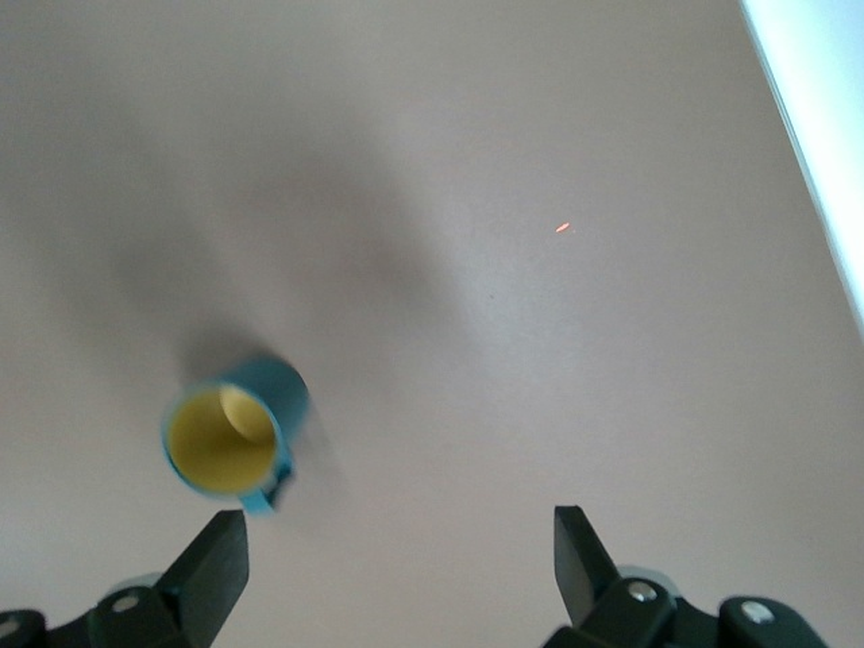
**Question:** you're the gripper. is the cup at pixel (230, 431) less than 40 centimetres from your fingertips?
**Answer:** Yep

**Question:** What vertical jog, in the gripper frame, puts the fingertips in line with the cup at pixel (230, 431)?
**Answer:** Down 5.6 centimetres

